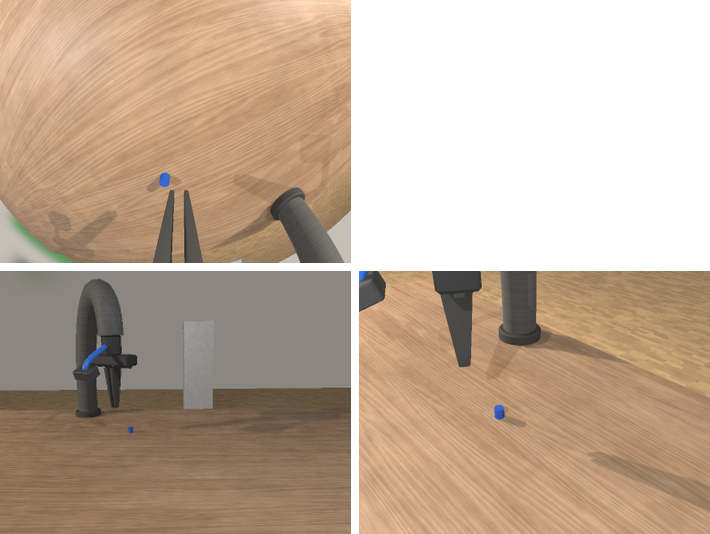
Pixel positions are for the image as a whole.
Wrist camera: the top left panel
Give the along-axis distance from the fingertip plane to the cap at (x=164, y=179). I'd say 6.7cm.
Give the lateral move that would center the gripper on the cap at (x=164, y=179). 2.1cm to the left, roughly.
